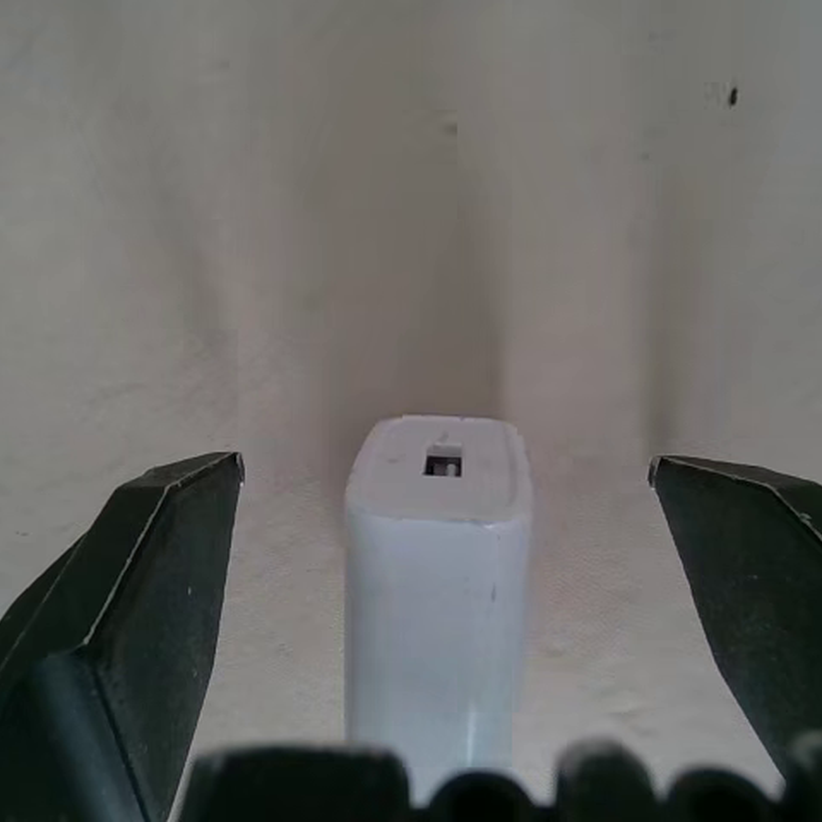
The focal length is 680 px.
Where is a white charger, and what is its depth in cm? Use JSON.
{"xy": [437, 583], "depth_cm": 7.5}
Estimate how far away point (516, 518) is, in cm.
7.5
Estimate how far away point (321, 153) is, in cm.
10.4
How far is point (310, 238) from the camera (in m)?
0.108
